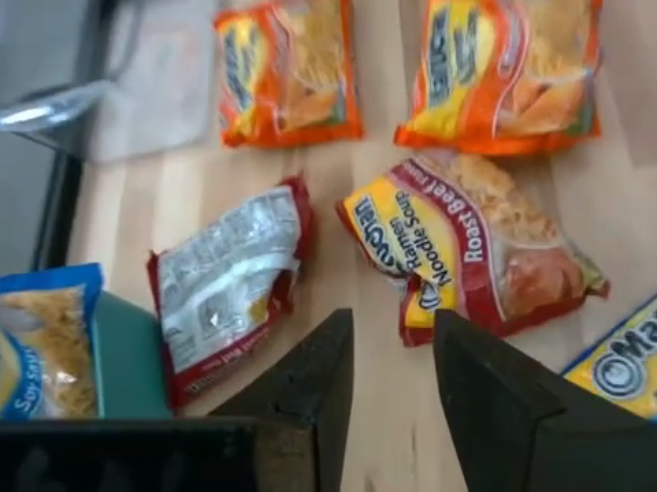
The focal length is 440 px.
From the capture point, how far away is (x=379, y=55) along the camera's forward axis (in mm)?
348

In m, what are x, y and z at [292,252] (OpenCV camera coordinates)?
(-0.023, 0.004, 0.287)

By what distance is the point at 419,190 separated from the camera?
0.849 ft

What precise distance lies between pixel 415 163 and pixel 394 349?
11.6cm

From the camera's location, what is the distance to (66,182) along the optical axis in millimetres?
423

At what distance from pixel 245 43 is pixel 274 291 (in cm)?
20.8

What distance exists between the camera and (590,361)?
21.5 centimetres

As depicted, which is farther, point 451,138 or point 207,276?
point 207,276

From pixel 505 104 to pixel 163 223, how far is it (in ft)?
0.916

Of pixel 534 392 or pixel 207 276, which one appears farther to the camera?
pixel 207 276

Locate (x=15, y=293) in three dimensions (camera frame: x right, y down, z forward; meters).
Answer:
(-0.178, 0.027, 0.261)

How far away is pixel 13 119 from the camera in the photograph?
0.330 metres

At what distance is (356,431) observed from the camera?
0.877ft

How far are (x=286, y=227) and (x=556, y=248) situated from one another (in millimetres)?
159

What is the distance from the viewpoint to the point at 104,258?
39.1 cm

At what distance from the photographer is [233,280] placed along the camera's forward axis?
283 millimetres

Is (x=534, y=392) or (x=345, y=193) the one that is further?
(x=345, y=193)

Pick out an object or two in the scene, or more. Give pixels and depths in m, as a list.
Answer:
- face-down red packet [234,294]: 0.278 m
- crumpled roast beef packet [487,246]: 0.224 m
